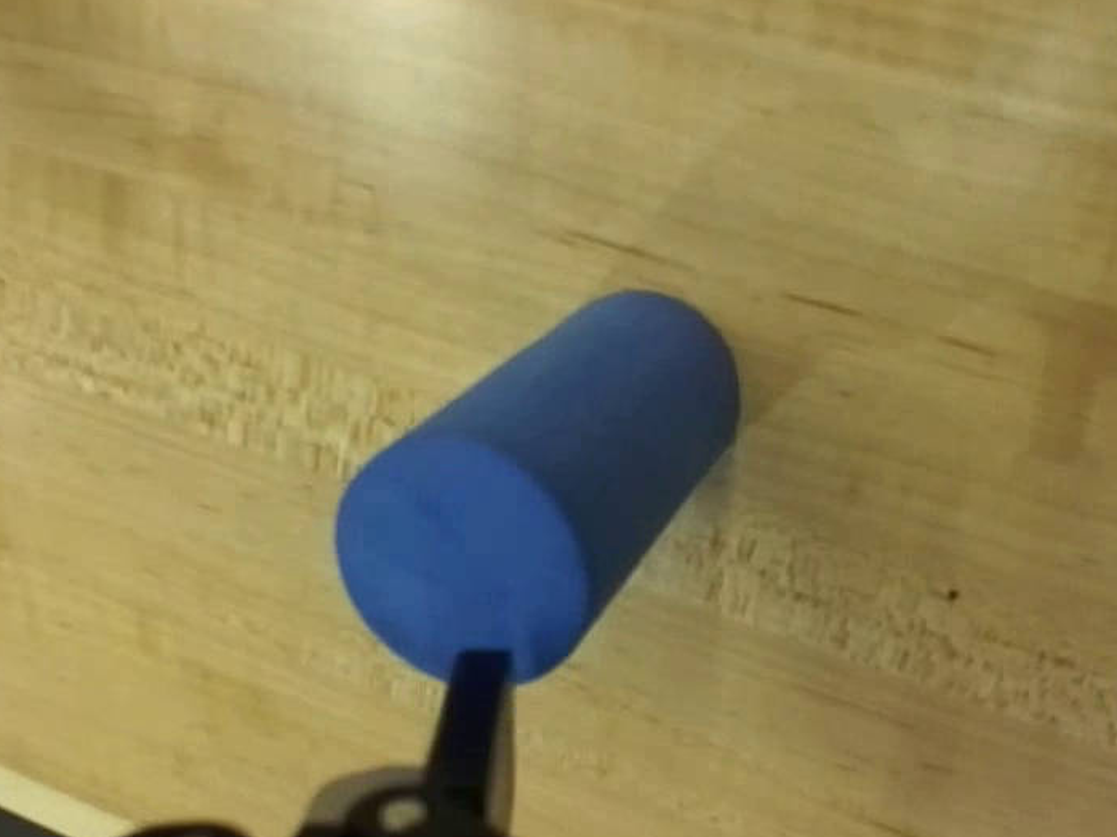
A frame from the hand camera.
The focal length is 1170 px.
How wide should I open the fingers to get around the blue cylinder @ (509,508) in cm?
3.3
